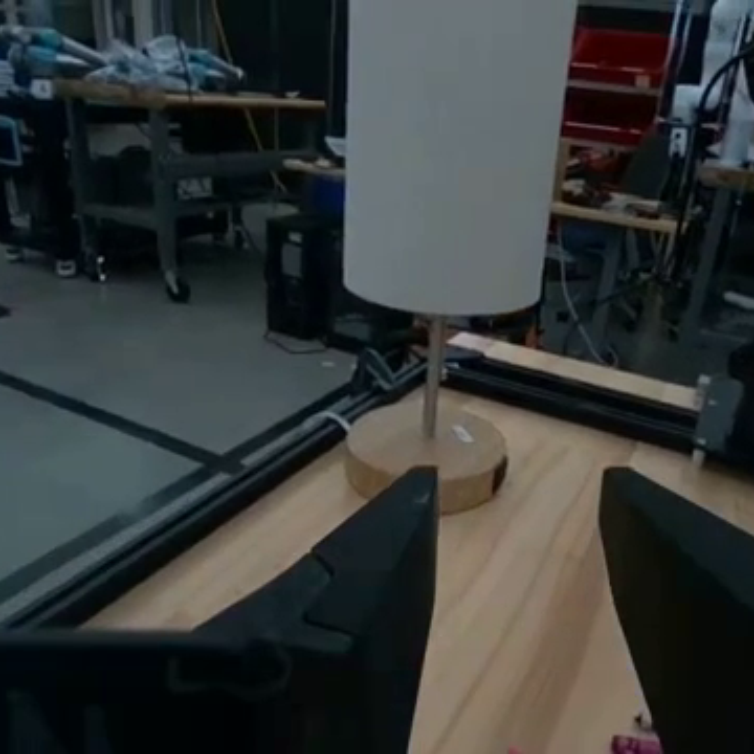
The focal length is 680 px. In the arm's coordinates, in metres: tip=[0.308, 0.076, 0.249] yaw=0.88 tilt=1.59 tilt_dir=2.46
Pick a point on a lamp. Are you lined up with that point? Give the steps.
Lamp: pixel (455, 63)
Where the gripper would land if lowered straight down: below the image
Gap right in the image ≈ -0.030 m
Gap up in the image ≈ 0.369 m
Image right, in the arm's axes = (cos(yaw), sin(yaw)) = (cos(0.88), sin(0.88)) = (0.637, 0.771)
Image up, in the arm's axes = (-sin(yaw), cos(yaw)) = (-0.771, 0.637)
Move = gap right × image right + gap up × image up = -0.030 × (0.637, 0.771) + 0.369 × (-0.771, 0.637) = (-0.304, 0.212) m
New position = tip + move = (0.308, 0.076) + (-0.304, 0.212) = (0.004, 0.288) m
Distance to move = √((-0.304)² + 0.212²) = 0.371 m
Lined up (within 0.02 m)? 0.371 ≥ 0.02, so no
